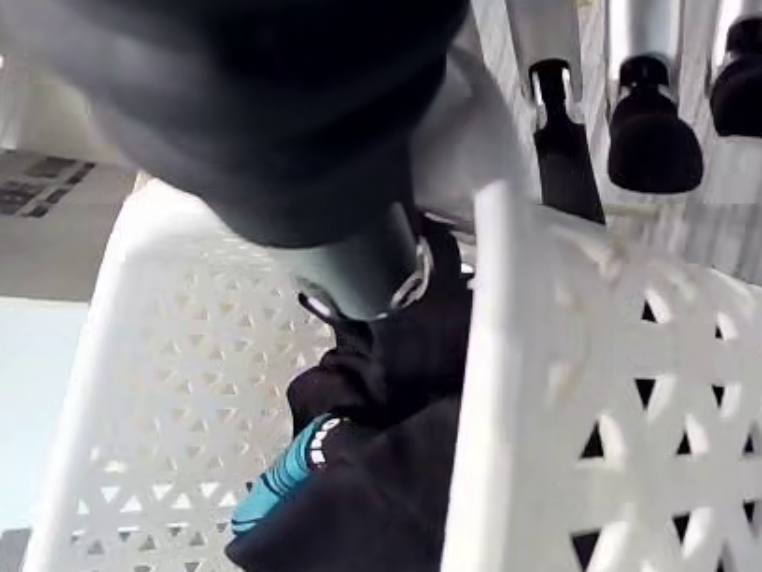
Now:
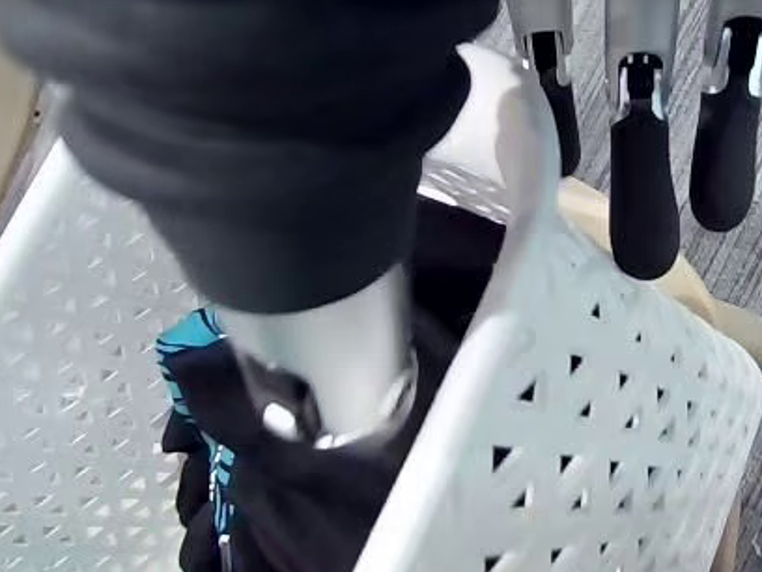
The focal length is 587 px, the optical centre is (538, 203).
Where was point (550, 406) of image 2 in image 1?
[615, 542]
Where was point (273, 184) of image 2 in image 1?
on the gripper
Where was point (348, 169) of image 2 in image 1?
on the gripper
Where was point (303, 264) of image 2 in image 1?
on the gripper
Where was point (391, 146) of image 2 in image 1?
on the gripper
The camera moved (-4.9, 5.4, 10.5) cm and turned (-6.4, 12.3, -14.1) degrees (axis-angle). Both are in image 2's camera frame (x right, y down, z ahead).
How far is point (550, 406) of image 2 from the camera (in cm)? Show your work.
Match in image 1: (615, 542)
Lens distortion: small
Without the rotation = (615, 542) rotated by (6.4, -12.3, 14.1) degrees = (416, 456)
Shift in x = 416 − 550 = -134 px
Pixels from centre = 416 − 538 = -122 px
Depth = (focal length × move right − pixels from centre × move ahead) / shift = (587 × (-4.9) − (-122) × 10.5) / (-134) = (-2876.3 − (-1281)) / (-134) = -1595.3 / (-134) = 11.9 cm
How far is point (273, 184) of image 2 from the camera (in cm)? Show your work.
Match in image 1: it moves with the camera, so can't triangulate
Estimated depth ≈ 6.2 cm
